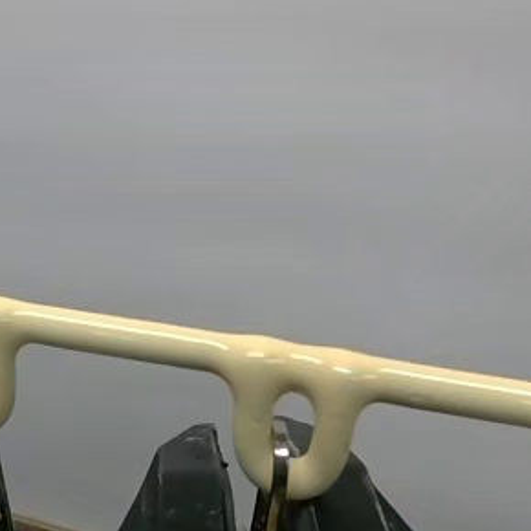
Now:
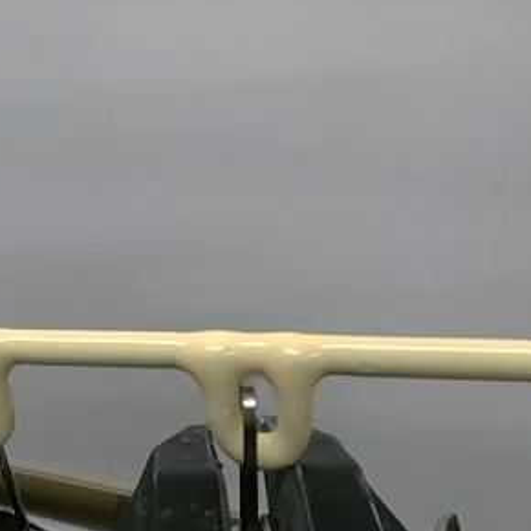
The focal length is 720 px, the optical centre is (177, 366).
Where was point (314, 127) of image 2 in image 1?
[316, 180]
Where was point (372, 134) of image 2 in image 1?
[374, 192]
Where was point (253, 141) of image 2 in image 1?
[255, 190]
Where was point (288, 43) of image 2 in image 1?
[297, 96]
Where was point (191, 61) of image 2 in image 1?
[200, 106]
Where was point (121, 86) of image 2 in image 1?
[128, 126]
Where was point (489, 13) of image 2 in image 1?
[495, 84]
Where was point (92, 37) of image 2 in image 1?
[104, 75]
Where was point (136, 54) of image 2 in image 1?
[146, 95]
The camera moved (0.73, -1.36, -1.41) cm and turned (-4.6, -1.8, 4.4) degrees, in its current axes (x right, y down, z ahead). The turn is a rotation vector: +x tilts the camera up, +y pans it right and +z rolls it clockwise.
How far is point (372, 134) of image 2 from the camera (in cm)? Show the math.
Match in image 1: (374, 192)
Lens distortion: small
With the camera's turn undone = (374, 192) rotated by (4.6, 1.8, -4.4) degrees = (387, 111)
Parallax in y = 111 - 134 = -23 px
Pixels from centre = 111 - 366 = -255 px
Depth = (focal length × move down - pixels from centre × move ahead) / parallax = (720 × (-1.36) - (-255) × (-1.41)) / (-23) = (-979.2 - 359.55) / (-23) = -1338.75 / (-23) = 58.2 cm
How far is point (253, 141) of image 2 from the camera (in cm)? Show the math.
Match in image 1: (255, 190)
Lens distortion: small
With the camera's turn undone = (255, 190) rotated by (4.6, 1.8, -4.4) degrees = (264, 120)
Parallax in y = 120 - 141 = -21 px
Pixels from centre = 120 - 366 = -246 px
Depth = (focal length × move down - pixels from centre × move ahead) / parallax = (720 × (-1.36) - (-246) × (-1.41)) / (-21) = (-979.2 - 346.86) / (-21) = -1326.06 / (-21) = 63.1 cm
